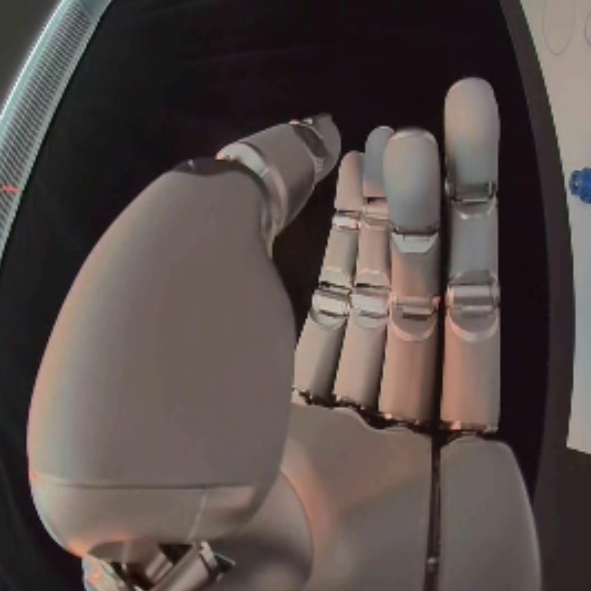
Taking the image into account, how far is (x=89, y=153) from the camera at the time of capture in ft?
2.813

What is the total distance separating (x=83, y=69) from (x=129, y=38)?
1.001ft

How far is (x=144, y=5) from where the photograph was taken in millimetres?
955

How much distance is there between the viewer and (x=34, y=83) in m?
0.879

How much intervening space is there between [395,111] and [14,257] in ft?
4.712

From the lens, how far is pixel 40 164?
0.947m

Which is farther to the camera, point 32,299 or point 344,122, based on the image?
point 32,299

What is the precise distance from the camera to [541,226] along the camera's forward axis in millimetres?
491

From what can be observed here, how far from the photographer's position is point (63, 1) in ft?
2.979

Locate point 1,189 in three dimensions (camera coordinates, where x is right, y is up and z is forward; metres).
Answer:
(-1.228, 0.296, 0.837)

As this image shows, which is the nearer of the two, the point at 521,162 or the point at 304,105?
the point at 521,162

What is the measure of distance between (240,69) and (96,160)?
0.565 m

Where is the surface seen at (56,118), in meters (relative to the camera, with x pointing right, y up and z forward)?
(-1.088, 0.602, 0.981)

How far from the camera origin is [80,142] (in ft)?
2.908

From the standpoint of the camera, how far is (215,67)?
0.761 meters

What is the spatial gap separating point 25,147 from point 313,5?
126.8 cm

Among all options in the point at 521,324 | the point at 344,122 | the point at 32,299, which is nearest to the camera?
the point at 521,324

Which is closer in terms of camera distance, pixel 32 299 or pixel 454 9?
pixel 454 9

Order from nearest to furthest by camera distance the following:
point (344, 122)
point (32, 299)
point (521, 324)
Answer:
1. point (521, 324)
2. point (344, 122)
3. point (32, 299)

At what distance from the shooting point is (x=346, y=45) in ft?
2.162

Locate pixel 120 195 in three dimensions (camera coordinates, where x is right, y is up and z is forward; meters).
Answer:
(-0.524, 0.225, 0.780)

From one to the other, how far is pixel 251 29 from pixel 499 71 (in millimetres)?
708

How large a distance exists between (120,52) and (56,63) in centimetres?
41.5
